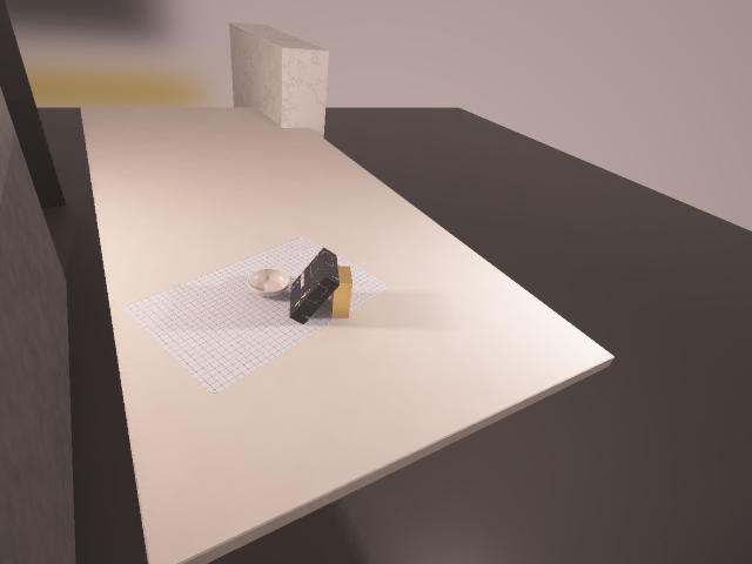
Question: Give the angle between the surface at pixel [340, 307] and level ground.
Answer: Around 90°.

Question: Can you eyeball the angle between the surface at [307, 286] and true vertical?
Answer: Around 33°.

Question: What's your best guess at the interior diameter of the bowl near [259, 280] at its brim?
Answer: Around 80 mm.

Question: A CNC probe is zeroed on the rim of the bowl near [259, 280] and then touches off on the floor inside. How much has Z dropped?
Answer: Around 19 mm.

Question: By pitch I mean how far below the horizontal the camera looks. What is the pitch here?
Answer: Around 34°.

